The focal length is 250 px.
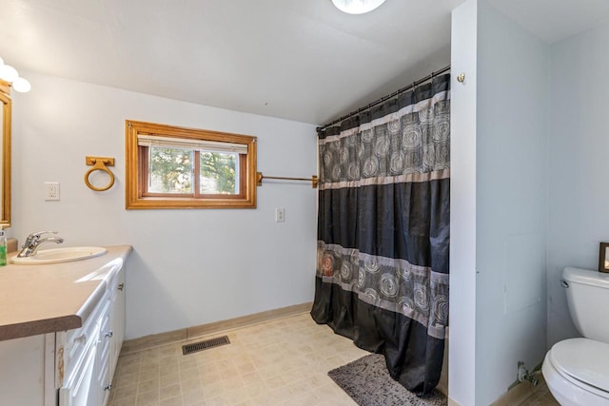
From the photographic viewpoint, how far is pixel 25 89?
1.47 metres

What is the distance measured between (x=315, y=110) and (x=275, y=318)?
2.06m

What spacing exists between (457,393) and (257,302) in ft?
5.55

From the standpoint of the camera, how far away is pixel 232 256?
231 cm

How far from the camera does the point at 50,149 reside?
171 centimetres

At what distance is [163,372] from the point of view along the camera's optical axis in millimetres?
1693

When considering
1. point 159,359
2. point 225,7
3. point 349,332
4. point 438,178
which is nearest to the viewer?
point 225,7

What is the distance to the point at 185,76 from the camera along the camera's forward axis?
5.67 feet

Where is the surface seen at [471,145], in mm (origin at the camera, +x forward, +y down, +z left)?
(1199, -279, -803)

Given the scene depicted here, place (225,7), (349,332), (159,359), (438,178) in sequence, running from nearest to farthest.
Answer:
(225,7) → (438,178) → (159,359) → (349,332)

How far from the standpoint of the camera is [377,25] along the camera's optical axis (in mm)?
1261

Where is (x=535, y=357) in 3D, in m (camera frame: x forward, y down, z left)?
(1.53, 0.95, -1.42)

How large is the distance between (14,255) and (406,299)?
94.7 inches

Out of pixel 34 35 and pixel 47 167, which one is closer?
pixel 34 35

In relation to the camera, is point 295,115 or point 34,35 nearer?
point 34,35

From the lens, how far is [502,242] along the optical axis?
133 cm

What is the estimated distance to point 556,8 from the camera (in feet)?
4.15

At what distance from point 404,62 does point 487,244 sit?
118cm

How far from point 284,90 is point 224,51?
22.7 inches

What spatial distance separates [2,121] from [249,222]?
172 centimetres

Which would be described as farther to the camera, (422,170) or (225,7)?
(422,170)

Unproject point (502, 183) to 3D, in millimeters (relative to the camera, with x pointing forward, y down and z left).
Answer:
(1322, -101, -1052)

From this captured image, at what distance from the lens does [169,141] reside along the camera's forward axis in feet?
6.81
